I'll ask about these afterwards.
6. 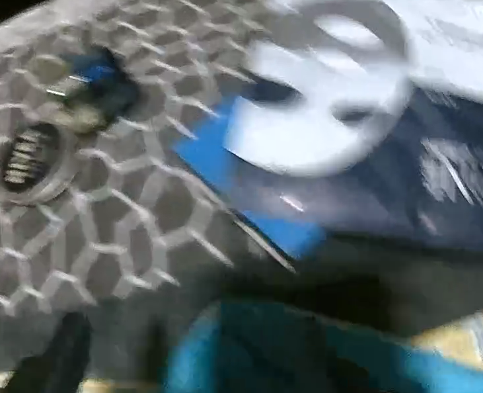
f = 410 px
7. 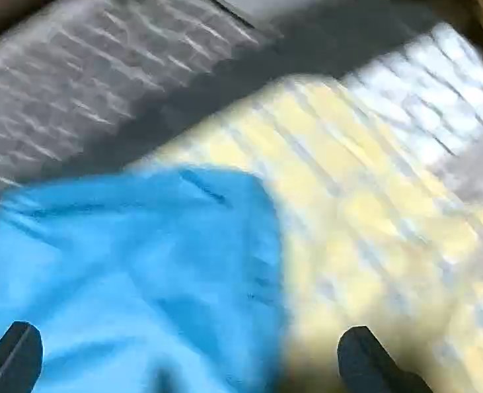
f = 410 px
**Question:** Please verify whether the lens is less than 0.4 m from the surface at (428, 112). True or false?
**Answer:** true

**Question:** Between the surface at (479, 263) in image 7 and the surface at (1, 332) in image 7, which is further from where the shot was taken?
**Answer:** the surface at (1, 332) in image 7

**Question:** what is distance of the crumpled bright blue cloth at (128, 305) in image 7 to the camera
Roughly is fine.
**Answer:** 0.21 m

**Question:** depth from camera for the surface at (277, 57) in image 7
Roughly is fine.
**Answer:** 0.32 m

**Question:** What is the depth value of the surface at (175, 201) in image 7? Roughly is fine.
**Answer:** 0.24 m

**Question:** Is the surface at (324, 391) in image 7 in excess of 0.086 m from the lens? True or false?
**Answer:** true

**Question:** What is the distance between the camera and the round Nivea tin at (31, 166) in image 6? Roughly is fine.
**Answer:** 0.23 m

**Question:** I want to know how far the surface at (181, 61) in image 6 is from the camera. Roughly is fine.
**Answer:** 0.26 m

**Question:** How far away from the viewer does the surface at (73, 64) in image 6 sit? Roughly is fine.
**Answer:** 0.22 m

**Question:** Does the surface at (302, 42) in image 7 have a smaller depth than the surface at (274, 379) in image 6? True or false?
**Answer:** false

